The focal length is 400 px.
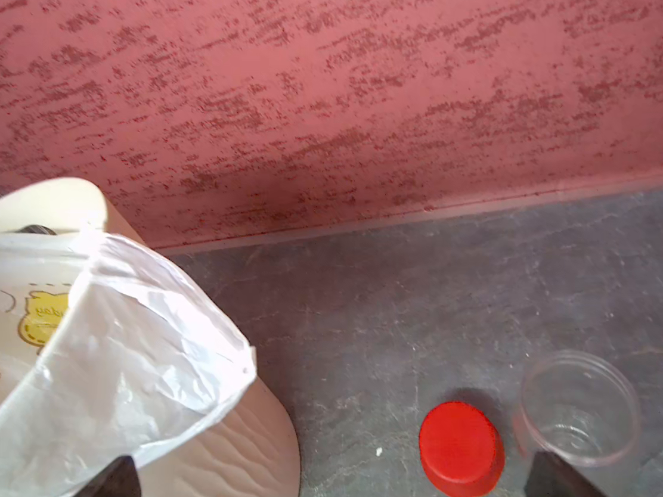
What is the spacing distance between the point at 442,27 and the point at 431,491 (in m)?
0.405

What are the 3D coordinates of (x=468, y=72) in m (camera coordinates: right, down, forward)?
(0.144, -0.173, 0.425)

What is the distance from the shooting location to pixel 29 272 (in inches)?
12.08

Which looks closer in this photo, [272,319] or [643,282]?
[643,282]

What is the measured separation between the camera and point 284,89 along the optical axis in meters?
0.474

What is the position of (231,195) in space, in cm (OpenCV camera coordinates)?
(-15.6, -7.7, 62.7)

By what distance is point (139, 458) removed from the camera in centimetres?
18.2

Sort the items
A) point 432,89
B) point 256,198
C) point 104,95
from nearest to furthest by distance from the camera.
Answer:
point 432,89
point 104,95
point 256,198

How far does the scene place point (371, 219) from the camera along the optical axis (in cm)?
59.6

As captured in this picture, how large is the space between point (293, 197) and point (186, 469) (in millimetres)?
413

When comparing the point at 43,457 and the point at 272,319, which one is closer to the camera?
the point at 43,457

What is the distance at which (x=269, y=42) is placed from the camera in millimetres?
434

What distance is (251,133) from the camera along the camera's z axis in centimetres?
53.0

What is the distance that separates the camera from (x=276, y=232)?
2.186 ft

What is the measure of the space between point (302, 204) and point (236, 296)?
0.532ft

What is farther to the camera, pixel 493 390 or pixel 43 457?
pixel 493 390

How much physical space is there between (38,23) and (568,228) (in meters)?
0.648

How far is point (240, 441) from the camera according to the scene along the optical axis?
30.1cm

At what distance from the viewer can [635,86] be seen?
1.341 feet

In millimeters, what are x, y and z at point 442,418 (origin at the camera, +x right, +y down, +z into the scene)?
(99, 140, 355)

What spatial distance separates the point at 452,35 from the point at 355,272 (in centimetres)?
27.8

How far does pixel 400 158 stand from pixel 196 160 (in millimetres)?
292

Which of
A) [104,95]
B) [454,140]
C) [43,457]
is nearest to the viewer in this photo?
[43,457]
